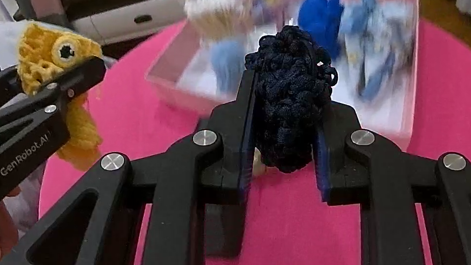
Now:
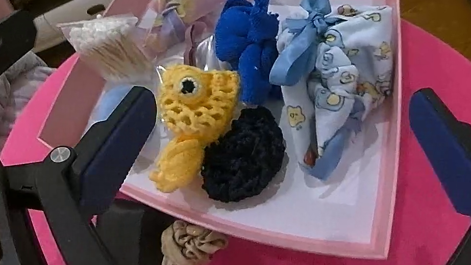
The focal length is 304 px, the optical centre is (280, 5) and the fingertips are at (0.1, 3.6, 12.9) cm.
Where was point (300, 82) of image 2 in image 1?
[357, 36]
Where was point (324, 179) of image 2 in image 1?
[369, 103]
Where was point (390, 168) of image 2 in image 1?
[410, 98]
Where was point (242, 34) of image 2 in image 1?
[320, 13]
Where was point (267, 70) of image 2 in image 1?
[334, 35]
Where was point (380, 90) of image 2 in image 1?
[404, 51]
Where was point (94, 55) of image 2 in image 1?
[203, 21]
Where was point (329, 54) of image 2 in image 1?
[375, 21]
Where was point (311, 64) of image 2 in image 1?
[363, 26]
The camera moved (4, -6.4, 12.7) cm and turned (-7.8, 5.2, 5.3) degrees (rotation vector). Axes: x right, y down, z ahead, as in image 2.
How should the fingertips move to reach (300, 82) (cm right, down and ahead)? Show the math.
In image 1: (357, 36)
Lens distortion: small
Without the rotation = (357, 36) rotated by (7.8, -5.2, -5.3) degrees = (329, -11)
Parallax in y = -11 − 82 = -93 px
Pixels from centre = -11 − 5 = -16 px
Depth = (focal length × move down − pixels from centre × move ahead) / parallax = (304 × (-6.4) − (-16) × 12.7) / (-93) = (-1945.6 − (-203.2)) / (-93) = -1742.4 / (-93) = 18.7 cm
Right of the camera ≈ 1.3 cm
Down from the camera ≈ 4.9 cm
From the fingertips = (right, down, depth) − fingertips = (1.3, 4.9, 18.7) − (0.1, 3.6, 12.9) = (1.2, 1.3, 5.8) cm
Is that point where the fingertips would close? no
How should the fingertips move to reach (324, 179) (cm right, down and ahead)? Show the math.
In image 1: (369, 103)
Lens distortion: too large to triangulate
Estimated depth ≈ 17.3 cm
Right of the camera ≈ 2.9 cm
Down from the camera ≈ 11.3 cm
From the fingertips = (right, down, depth) − fingertips = (2.9, 11.3, 17.3) − (0.1, 3.6, 12.9) = (2.8, 7.7, 4.4) cm
Is that point where the fingertips would close? no
